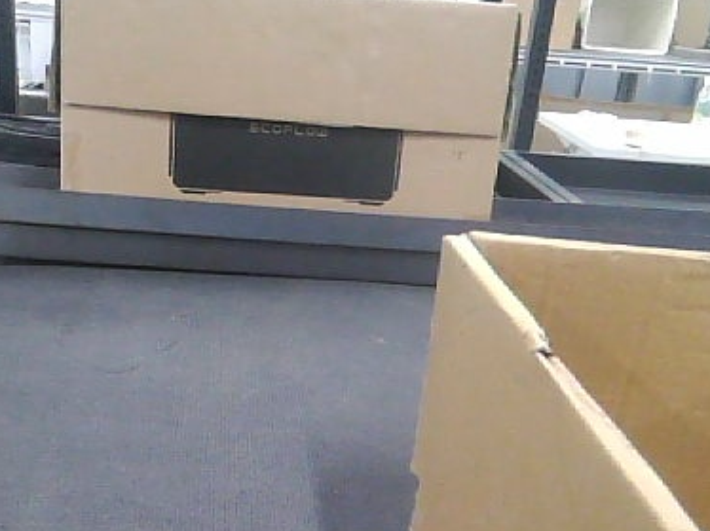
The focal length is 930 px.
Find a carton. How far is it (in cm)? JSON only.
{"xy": [247, 93], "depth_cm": 96.5}
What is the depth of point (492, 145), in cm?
100.0
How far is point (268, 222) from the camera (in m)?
1.001
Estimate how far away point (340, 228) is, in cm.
100.5
